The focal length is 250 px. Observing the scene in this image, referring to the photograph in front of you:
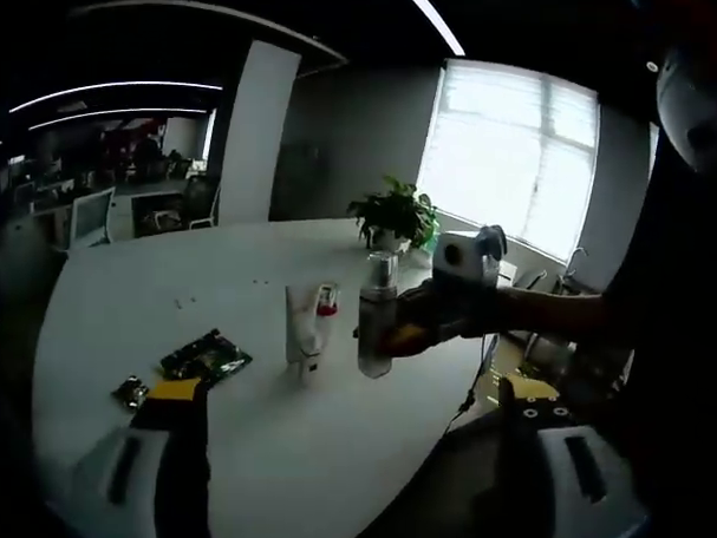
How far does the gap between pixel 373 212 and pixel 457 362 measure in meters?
0.748

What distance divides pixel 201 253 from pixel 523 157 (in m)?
2.570

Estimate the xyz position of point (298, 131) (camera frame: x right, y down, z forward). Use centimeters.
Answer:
(-92.6, -212.8, 336.0)

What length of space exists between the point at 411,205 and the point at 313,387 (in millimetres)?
871

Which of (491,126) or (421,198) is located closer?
(421,198)

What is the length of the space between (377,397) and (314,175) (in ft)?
11.018

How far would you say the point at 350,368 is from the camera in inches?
17.92

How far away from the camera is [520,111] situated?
1.677 metres

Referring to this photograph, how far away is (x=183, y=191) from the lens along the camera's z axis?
1.848 m

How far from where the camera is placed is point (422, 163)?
244.0cm

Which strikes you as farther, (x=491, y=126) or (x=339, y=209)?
(x=339, y=209)

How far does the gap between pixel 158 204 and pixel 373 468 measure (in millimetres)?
2638

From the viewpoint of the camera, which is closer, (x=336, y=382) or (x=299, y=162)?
(x=336, y=382)

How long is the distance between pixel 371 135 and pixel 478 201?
1488 mm

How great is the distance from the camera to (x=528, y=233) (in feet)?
6.377

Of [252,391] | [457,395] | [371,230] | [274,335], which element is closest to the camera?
[252,391]

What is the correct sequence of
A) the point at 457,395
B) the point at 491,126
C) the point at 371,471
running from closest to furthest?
the point at 371,471, the point at 457,395, the point at 491,126

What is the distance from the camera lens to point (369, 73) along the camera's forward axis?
8.250 feet

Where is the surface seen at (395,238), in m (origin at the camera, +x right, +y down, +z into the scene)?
(0.156, -0.129, 1.053)

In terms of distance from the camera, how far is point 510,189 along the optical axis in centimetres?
197.4

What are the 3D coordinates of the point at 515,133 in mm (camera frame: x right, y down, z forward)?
(1518, -1301, 1789)

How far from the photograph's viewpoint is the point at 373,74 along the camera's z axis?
8.142 feet

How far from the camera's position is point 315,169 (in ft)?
10.753
